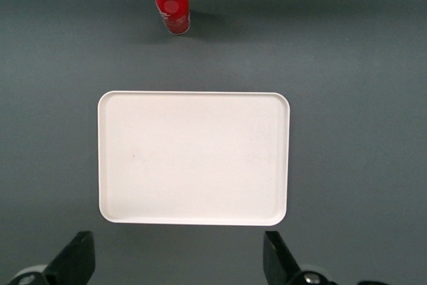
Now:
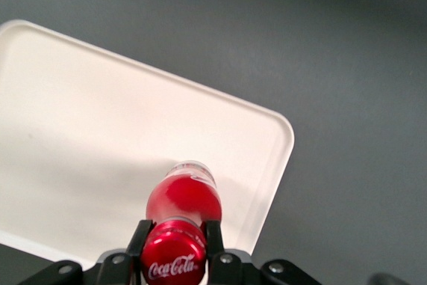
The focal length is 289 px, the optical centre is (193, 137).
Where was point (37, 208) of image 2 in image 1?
[152, 195]
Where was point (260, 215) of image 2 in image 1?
[284, 156]
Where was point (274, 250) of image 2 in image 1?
[300, 175]
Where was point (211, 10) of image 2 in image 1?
[213, 46]
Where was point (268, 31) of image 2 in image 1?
[251, 46]
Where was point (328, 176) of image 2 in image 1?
[318, 119]
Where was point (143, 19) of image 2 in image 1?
[176, 65]
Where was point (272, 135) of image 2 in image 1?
[274, 106]
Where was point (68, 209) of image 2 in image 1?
[169, 190]
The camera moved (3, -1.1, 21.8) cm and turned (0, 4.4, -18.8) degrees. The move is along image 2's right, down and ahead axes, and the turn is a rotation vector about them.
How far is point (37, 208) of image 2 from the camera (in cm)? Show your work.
Same point in image 1: (152, 195)
Lens distortion: small
Corrected for the turn = (152, 195) rotated by (0, -4.4, 18.8) degrees = (113, 176)
Disparity in x = 113 - 37 = 76 px
Pixels from centre = 113 - 193 = -80 px
Depth = (focal length * move right - pixels from centre * move ahead) / disparity = (289 * 3 - (-80) * 21.8) / 76 = (867 - (-1744)) / 76 = 2611 / 76 = 34.4 cm
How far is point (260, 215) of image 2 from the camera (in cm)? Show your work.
Same point in image 1: (284, 156)
Lens distortion: small
Corrected for the turn = (284, 156) rotated by (0, -4.4, 18.8) degrees = (250, 180)
Disparity in y = 180 - 215 = -35 px
Pixels from centre = 180 - 137 = 43 px
Depth = (focal length * move down - pixels from centre * move ahead) / disparity = (289 * (-1.1) - 43 * 21.8) / (-35) = (-317.9 - 937.4) / (-35) = -1255.3 / (-35) = 35.9 cm
